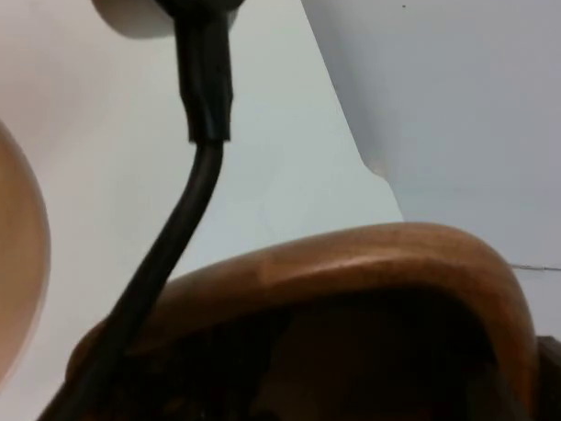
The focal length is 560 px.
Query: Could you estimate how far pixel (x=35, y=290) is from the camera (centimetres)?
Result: around 19.4 centimetres
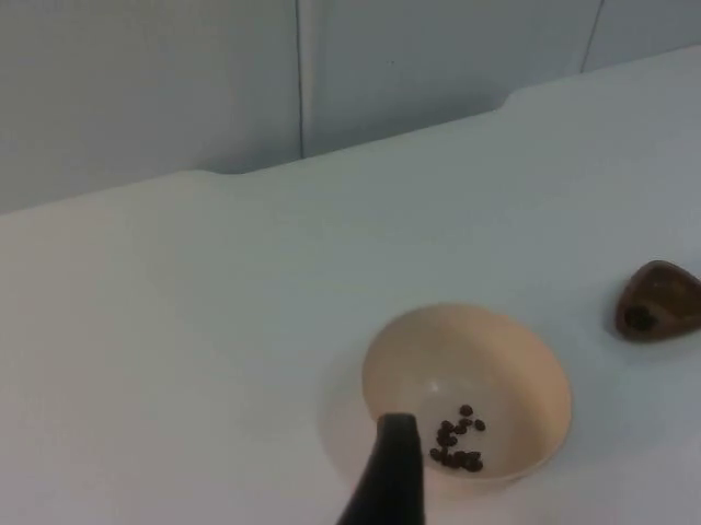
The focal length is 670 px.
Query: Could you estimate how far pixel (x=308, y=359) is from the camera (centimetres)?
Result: around 55.6 centimetres
